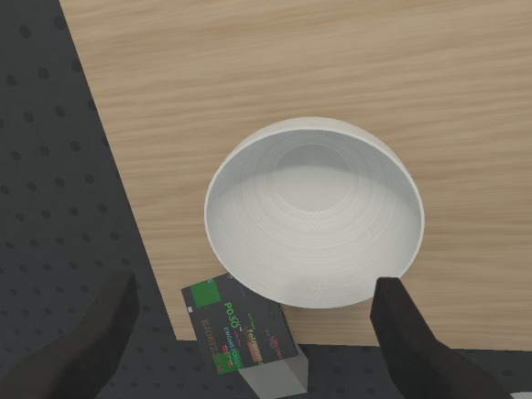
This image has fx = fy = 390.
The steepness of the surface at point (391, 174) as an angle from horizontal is 59 deg.
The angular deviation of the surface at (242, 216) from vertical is 34 deg.
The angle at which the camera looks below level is 59 deg.
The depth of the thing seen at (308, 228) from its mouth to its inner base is 7.2 cm.
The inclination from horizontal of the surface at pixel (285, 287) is 83 deg.
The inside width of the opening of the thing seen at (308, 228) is 14.2 cm.
